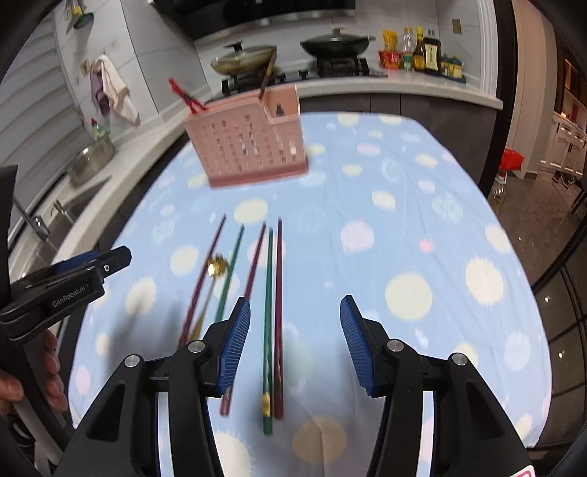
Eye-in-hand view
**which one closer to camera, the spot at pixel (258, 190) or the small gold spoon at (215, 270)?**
the small gold spoon at (215, 270)

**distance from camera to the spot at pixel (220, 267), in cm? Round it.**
26 centimeters

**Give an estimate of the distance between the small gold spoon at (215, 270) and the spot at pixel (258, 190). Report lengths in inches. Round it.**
6 inches

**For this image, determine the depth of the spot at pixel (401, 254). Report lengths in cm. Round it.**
24 centimeters

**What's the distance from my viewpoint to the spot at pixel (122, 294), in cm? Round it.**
27 centimeters

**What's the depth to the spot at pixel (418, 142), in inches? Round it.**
16 inches

